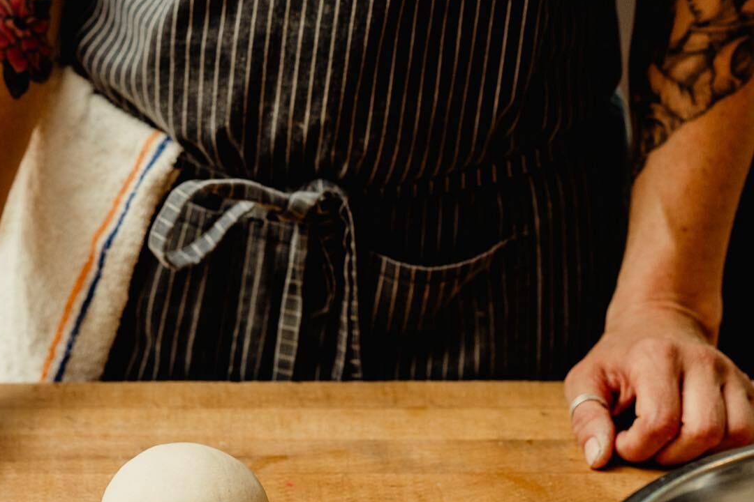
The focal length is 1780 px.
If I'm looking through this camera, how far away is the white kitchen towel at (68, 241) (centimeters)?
113.5 cm.

